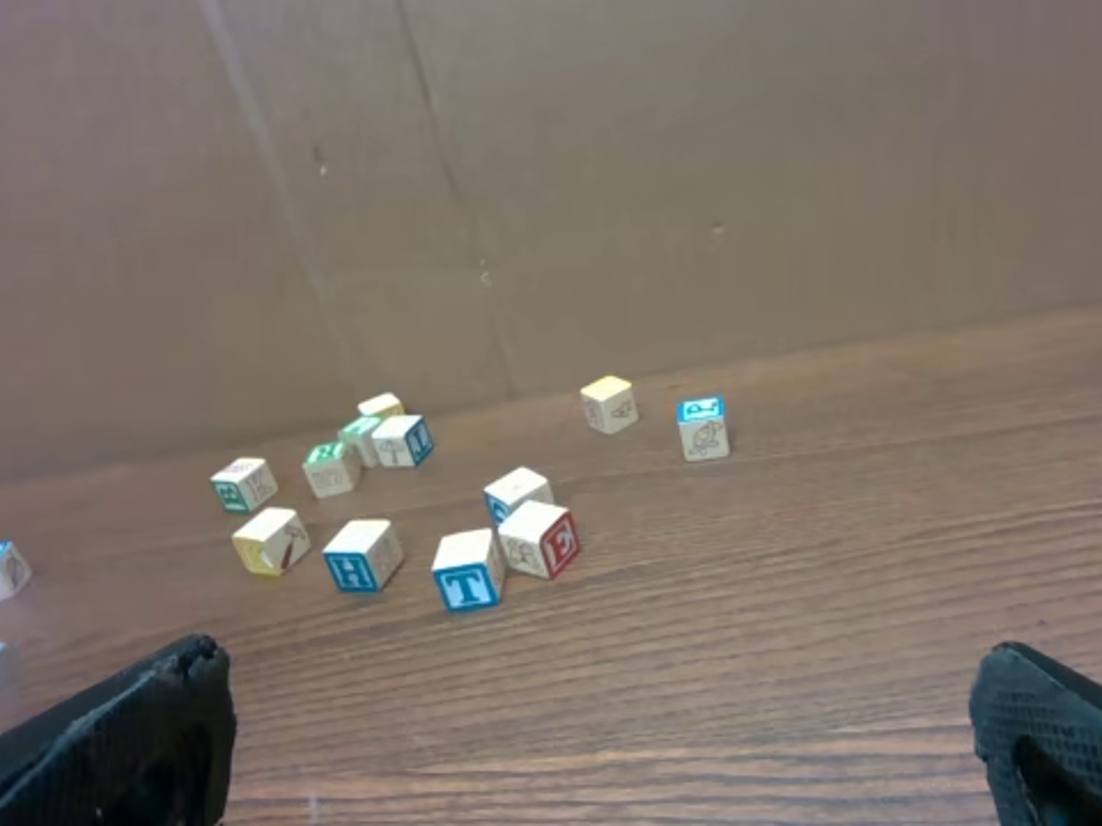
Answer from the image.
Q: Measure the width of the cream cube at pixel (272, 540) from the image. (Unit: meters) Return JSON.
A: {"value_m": 0.043}
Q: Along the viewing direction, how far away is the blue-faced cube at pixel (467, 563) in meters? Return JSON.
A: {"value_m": 0.394}
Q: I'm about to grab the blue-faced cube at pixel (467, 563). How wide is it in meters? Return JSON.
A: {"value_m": 0.038}
